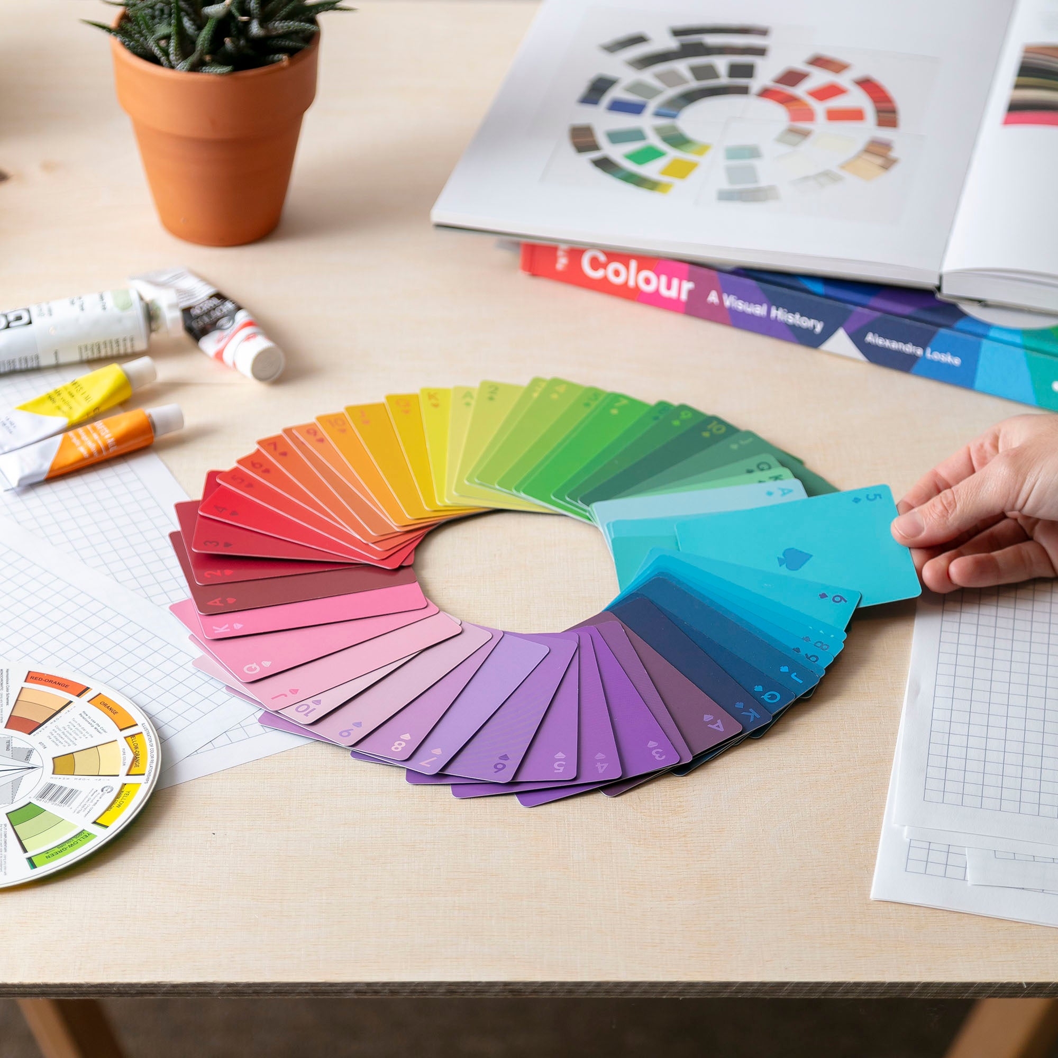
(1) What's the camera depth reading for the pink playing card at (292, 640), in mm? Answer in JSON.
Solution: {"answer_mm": 611}
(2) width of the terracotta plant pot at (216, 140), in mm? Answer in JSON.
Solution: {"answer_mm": 110}
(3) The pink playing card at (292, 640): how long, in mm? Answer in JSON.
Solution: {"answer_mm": 85}
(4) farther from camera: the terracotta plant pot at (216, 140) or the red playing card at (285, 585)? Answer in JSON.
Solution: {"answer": "terracotta plant pot"}
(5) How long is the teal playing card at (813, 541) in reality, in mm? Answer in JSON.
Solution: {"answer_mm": 89}
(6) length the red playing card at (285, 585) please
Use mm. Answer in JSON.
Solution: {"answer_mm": 84}
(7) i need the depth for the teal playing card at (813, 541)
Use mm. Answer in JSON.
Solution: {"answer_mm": 648}
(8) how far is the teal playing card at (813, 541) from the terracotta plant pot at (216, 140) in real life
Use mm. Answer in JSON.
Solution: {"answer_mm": 315}
